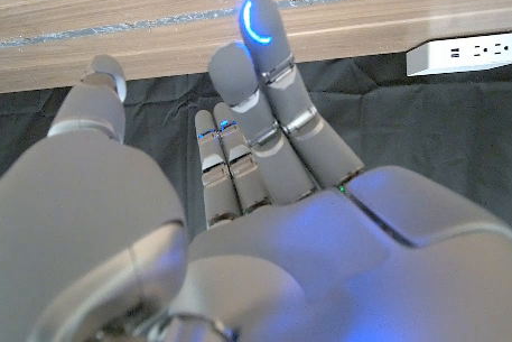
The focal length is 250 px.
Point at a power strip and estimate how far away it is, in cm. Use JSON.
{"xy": [463, 51], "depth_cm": 41.7}
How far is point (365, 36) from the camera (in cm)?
39.0
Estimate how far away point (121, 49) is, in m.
0.379
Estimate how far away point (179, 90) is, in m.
0.593
